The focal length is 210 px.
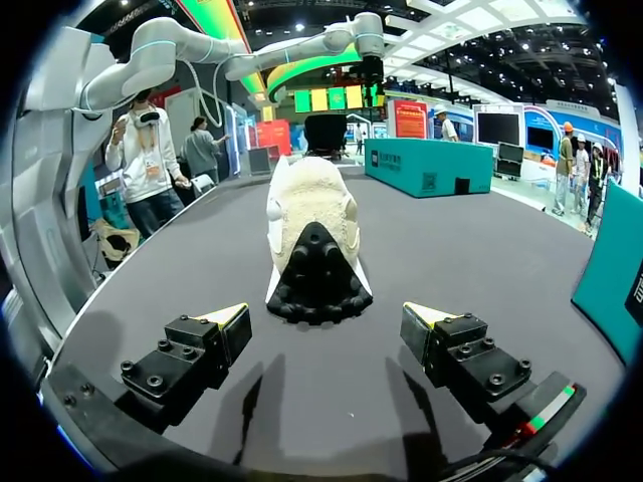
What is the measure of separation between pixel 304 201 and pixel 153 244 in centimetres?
39.3

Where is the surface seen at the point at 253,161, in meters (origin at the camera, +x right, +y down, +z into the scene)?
(-0.801, -0.773, 2.165)

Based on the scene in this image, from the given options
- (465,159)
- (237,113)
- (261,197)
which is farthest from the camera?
(237,113)

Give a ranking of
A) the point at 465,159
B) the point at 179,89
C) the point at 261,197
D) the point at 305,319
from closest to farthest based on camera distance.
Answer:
the point at 305,319, the point at 465,159, the point at 261,197, the point at 179,89

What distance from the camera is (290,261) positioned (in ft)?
0.456

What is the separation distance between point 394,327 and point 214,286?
0.190 metres

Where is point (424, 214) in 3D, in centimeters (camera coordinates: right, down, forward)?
(18.3, -3.2, 36.9)

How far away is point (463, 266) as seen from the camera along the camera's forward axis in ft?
0.683

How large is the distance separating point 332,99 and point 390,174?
18.861 ft

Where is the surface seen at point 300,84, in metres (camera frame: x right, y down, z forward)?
(-0.754, -4.321, 5.188)

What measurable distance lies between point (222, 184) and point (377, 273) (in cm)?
91.4

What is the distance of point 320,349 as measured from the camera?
5.38 inches

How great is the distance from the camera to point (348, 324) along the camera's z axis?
158 mm

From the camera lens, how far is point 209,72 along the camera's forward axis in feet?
11.833

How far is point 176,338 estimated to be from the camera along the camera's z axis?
6.3 cm

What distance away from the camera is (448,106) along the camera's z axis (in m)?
5.147

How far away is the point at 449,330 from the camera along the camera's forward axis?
0.060 metres

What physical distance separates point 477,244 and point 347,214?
228mm

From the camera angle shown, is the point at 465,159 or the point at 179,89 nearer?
the point at 465,159

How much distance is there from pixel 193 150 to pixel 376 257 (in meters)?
3.080

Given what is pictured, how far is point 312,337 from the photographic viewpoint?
5.81 inches

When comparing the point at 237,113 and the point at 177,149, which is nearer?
the point at 177,149

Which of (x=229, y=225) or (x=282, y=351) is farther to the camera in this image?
(x=229, y=225)
